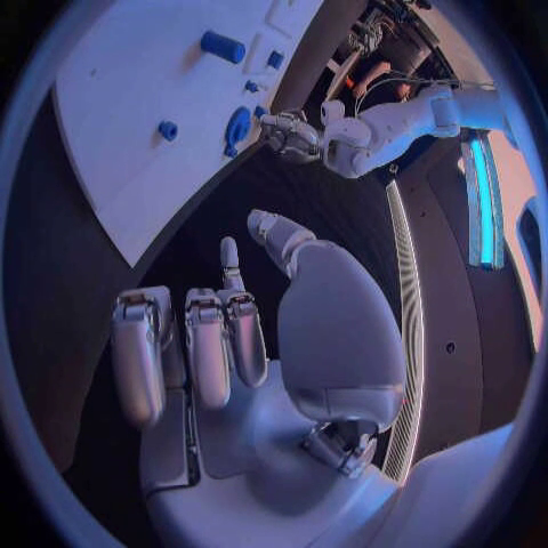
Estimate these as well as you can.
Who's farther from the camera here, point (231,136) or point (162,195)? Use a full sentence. Between point (162,195) and point (231,136), the one that lies farther from the camera is point (231,136).
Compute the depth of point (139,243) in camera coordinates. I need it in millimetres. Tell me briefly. The picture puts point (139,243) at a depth of 159mm.
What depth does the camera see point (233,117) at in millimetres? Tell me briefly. The camera's distance to point (233,117) comes out to 192mm.
